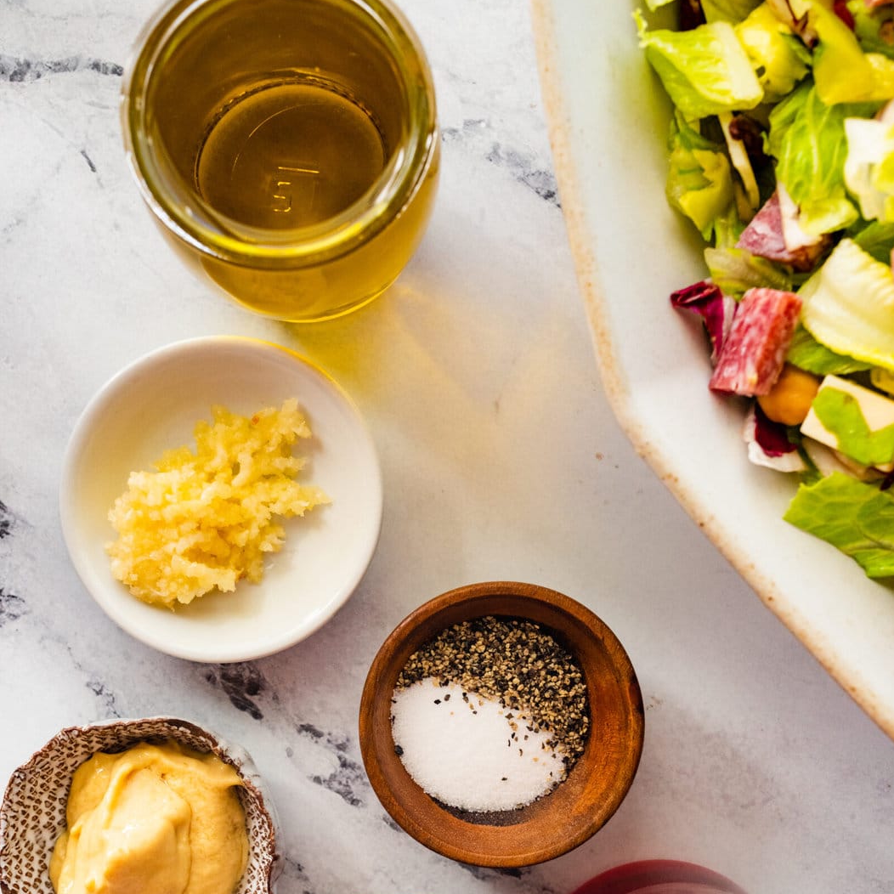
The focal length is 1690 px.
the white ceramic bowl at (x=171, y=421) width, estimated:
7.7 cm
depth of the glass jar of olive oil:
38.2 cm
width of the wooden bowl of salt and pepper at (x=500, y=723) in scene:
6.7 cm
